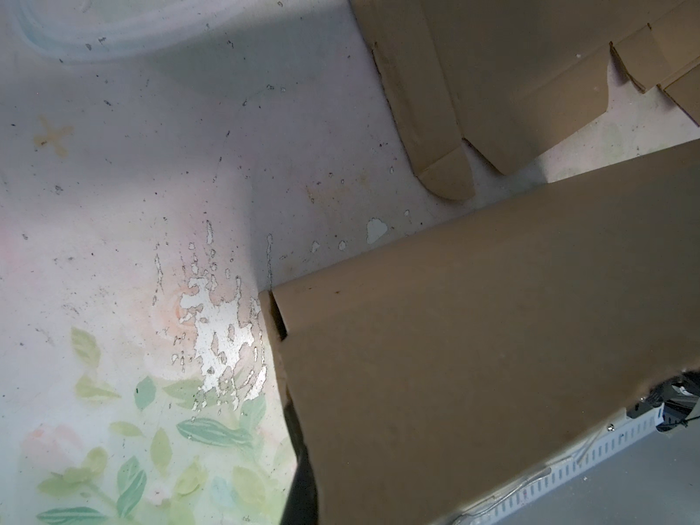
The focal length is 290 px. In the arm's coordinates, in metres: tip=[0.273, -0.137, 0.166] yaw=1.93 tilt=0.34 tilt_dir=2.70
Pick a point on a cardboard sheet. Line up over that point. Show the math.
Cardboard sheet: pixel (495, 71)
Going straight down, the gripper lands at: (265, 306)
Error right in the image ~ 0.195 m
Error up in the image ~ 0.177 m
Image right, in the arm's axes = (cos(yaw), sin(yaw)) = (cos(1.93), sin(1.93)) = (-0.352, 0.936)
Image up, in the arm's axes = (-sin(yaw), cos(yaw)) = (-0.936, -0.352)
Move = error right * image right + error up * image up = 0.195 * (-0.352, 0.936) + 0.177 * (-0.936, -0.352) = (-0.234, 0.120) m
Goal = tip + move = (0.273, -0.137) + (-0.234, 0.120) = (0.039, -0.017) m
Length of the move = sqrt((-0.234)**2 + 0.120**2) = 0.263 m
Lined up already (within 0.02 m)? 0.263 >= 0.02, so no
